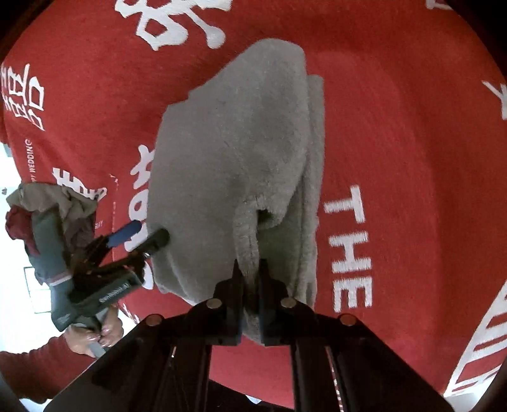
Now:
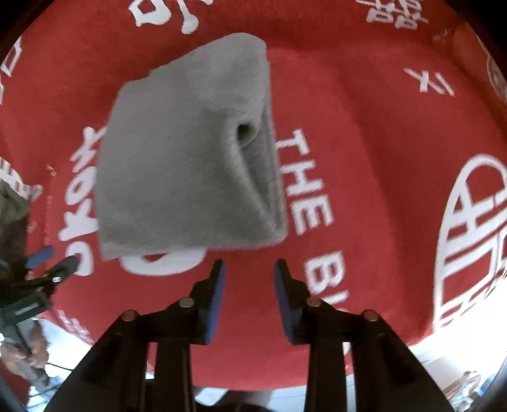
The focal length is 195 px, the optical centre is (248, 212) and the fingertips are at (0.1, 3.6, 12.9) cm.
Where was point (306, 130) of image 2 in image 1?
[366, 183]
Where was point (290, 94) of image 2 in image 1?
[349, 125]
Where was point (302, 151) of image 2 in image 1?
[358, 219]
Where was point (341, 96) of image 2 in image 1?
[412, 122]
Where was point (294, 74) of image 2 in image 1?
[354, 91]
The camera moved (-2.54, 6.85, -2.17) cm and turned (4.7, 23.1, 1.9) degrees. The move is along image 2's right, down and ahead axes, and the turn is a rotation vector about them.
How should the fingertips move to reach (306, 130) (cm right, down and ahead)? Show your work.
Same point in image 1: (366, 183)
Lens distortion: too large to triangulate
Estimated depth ≈ 17.5 cm
Right of the camera ≈ 5.8 cm
Down from the camera ≈ -8.2 cm
Offset = (right, down, depth) - fingertips = (5.8, -8.2, 17.5) - (0.1, 3.6, 12.9) = (5.7, -11.8, 4.6) cm
Between the fingers? no
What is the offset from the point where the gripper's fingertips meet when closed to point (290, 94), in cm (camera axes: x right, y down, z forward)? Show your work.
Same point in image 1: (349, 125)
Lens distortion: too large to triangulate
Estimated depth ≈ 18.7 cm
Right of the camera ≈ 4.7 cm
Down from the camera ≈ -13.3 cm
Offset = (right, down, depth) - fingertips = (4.7, -13.3, 18.7) - (0.1, 3.6, 12.9) = (4.6, -16.9, 5.8) cm
Between the fingers? no
